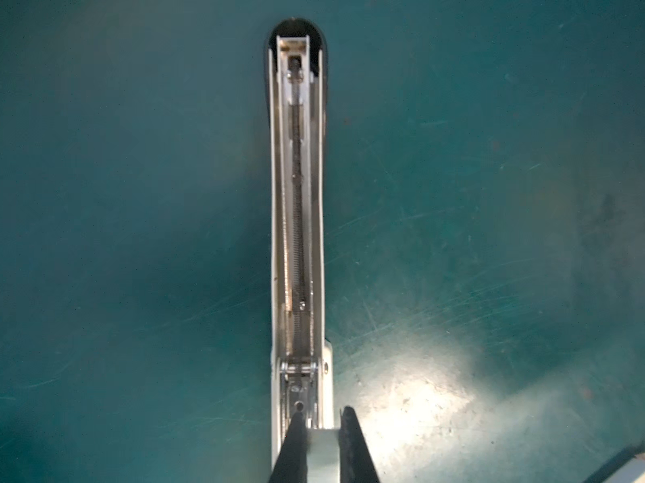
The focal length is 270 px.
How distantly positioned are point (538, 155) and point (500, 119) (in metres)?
0.027

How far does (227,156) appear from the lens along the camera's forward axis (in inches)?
5.78

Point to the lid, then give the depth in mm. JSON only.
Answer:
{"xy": [298, 200], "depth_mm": 131}

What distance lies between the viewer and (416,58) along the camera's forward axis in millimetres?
146

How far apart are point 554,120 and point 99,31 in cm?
24.2

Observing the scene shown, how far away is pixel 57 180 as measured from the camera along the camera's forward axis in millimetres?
147

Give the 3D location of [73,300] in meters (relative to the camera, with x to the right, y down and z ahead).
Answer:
(-0.138, 0.031, 0.148)

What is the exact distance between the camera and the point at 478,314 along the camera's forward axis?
14.8cm

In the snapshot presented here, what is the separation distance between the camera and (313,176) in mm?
132

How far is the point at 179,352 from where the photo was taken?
14.8 cm

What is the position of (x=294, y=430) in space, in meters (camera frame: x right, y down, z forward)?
(-0.009, 0.053, 0.078)

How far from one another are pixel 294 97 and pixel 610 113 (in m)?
0.165

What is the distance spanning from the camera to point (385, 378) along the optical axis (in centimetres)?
14.8

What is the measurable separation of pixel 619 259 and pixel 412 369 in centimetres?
12.6

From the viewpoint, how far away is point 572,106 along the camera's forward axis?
0.147 m
